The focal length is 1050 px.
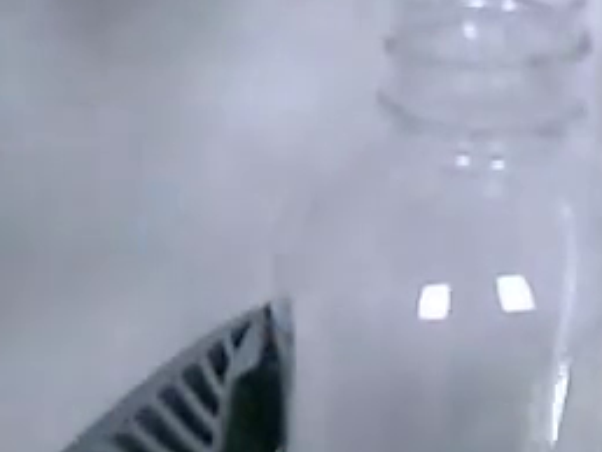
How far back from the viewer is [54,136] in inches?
5.43

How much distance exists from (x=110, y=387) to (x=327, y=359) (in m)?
0.04

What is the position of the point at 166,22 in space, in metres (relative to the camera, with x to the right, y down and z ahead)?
(-0.016, -0.025, 0.131)

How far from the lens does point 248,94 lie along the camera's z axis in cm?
13.5

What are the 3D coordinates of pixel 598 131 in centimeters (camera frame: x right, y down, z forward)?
(3.9, -1.3, 13.7)

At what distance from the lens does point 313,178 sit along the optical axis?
0.14 meters

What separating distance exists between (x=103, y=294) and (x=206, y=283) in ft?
0.05

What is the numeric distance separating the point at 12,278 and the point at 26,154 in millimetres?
18

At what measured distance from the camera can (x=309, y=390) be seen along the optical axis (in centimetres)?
13.7

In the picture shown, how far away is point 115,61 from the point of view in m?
0.13

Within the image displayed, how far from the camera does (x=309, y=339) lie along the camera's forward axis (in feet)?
0.45

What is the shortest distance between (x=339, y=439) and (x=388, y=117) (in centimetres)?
4.2

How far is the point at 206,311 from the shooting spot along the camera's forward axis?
0.482 ft

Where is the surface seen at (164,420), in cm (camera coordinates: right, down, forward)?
(-1.5, 2.1, 11.7)

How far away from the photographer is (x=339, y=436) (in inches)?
5.36

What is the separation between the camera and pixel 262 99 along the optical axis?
13.5cm

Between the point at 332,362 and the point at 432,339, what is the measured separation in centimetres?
1.3

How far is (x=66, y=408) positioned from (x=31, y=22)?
0.181 ft
